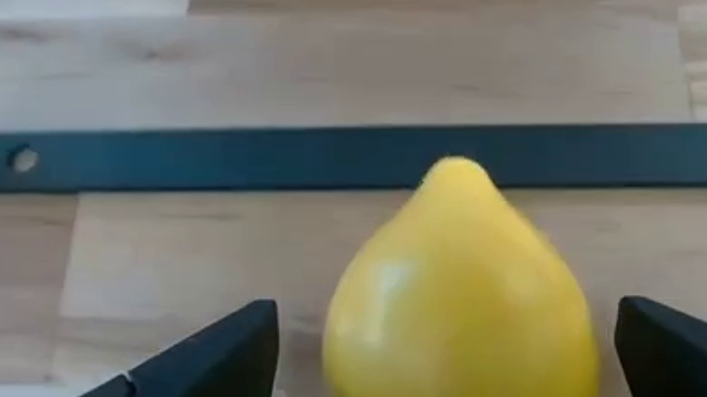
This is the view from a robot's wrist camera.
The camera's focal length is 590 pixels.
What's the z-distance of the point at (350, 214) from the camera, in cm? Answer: 12.9cm.
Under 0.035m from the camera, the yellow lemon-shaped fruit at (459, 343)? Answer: no
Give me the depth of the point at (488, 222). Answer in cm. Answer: Roughly 8.2cm from the viewpoint.
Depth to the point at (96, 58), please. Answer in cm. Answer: It's about 15.1cm away.
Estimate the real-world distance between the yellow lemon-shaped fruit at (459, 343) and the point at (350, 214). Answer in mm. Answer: I get 56mm.
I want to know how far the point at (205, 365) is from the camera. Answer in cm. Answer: The point at (205, 365) sits about 7.8cm away.
